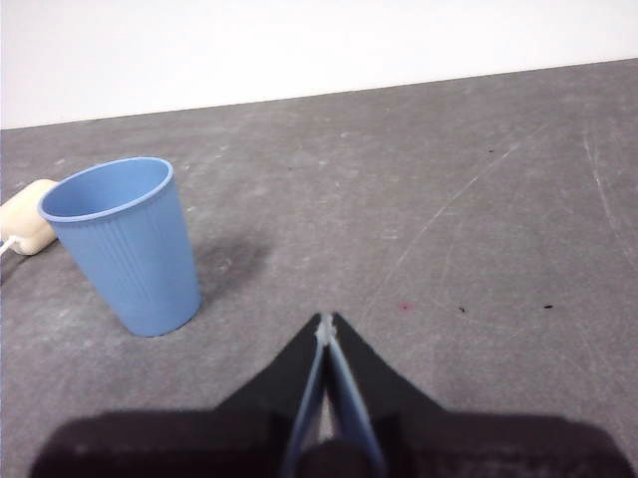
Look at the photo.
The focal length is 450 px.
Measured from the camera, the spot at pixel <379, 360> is 10 centimetres away.
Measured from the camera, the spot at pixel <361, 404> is 8 centimetres away.
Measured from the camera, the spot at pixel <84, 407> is 27 centimetres away.
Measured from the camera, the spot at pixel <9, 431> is 27 centimetres away.
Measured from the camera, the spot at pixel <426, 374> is 26 centimetres away.
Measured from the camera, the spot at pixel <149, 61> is 75 centimetres away.
